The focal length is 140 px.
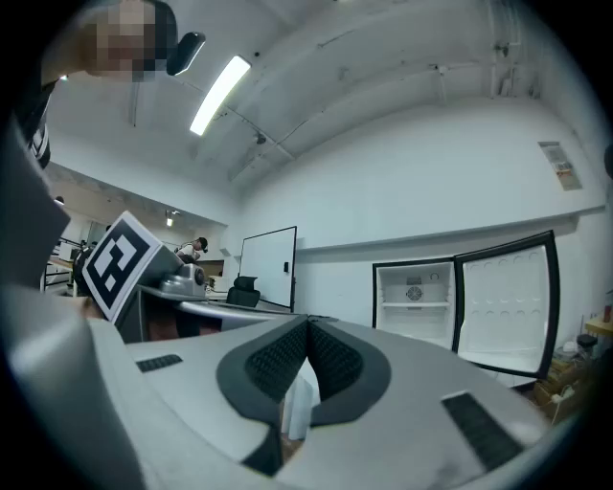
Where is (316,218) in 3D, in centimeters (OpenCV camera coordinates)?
(11.1, -28.8, 165.8)

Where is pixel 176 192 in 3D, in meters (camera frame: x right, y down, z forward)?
(-2.541, -0.990, 2.173)

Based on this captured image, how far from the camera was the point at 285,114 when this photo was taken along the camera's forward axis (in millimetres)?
1574

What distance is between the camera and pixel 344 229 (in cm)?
140.3

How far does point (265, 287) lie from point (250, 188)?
7.999 ft

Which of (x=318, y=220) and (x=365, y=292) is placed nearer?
(x=365, y=292)

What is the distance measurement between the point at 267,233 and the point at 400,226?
5.193 feet

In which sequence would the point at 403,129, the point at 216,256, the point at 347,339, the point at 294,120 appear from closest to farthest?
the point at 347,339, the point at 403,129, the point at 294,120, the point at 216,256

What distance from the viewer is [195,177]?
244.8 centimetres

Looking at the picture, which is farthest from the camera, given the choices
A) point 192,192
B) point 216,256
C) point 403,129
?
point 216,256

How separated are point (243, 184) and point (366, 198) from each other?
2.93 meters

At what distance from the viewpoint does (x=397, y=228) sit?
1096 mm

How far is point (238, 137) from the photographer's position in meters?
2.03

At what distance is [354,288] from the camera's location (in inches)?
52.19

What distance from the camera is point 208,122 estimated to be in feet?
4.57

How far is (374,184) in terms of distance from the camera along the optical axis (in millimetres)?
1294

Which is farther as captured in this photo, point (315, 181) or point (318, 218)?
point (315, 181)

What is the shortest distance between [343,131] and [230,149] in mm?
2087

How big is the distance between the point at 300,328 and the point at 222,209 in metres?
3.49

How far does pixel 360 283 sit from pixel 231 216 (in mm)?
3018

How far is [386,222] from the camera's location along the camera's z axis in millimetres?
1159

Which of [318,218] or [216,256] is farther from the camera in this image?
[216,256]

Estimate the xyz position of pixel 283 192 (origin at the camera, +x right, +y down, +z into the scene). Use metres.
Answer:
(-0.381, -0.808, 2.217)
